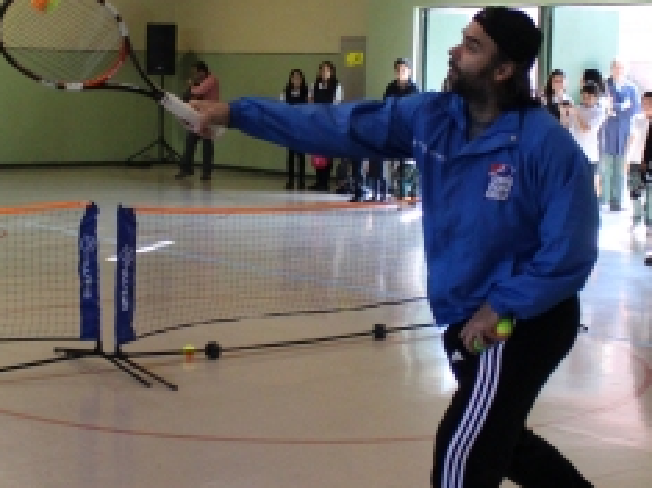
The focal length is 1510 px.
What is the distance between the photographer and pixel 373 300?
12.6 m

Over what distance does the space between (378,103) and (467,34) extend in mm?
440

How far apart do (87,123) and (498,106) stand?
23.1 m

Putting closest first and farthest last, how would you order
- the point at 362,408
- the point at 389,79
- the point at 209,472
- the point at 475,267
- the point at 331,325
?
the point at 475,267 < the point at 209,472 < the point at 362,408 < the point at 331,325 < the point at 389,79

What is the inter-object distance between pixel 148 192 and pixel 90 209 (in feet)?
41.1

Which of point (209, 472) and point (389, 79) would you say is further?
point (389, 79)

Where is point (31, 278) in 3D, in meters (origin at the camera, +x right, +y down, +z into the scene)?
(-2.61, 0.31, 13.28)

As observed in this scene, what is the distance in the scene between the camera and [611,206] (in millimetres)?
20453

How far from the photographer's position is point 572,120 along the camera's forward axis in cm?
1946

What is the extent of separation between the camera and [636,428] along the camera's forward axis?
8.39 metres

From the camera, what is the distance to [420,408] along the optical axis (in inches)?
343

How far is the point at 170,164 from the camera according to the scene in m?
28.0

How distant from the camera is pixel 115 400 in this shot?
8662 mm

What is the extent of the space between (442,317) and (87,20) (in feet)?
10.9

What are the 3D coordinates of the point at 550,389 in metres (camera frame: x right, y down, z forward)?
(1.37, 0.89, 9.31)

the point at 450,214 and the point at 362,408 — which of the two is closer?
the point at 450,214

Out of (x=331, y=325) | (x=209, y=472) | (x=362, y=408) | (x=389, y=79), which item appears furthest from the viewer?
(x=389, y=79)

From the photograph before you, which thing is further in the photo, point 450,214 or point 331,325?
point 331,325

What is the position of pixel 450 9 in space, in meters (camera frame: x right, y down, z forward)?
(1.85, -3.49, 22.57)

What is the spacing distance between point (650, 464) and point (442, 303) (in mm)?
2967

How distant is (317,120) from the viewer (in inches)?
208

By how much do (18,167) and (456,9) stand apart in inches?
344

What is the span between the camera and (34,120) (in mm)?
26941
